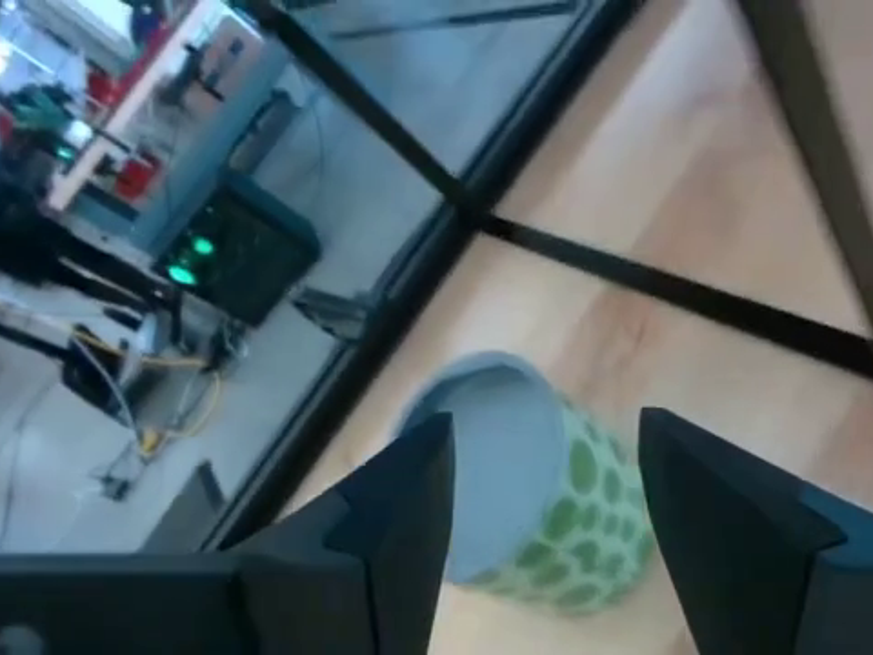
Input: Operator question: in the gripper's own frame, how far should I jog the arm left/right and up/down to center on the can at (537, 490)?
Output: 0.2 cm to the right, 2.9 cm down.
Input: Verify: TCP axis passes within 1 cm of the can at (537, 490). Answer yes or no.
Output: No.
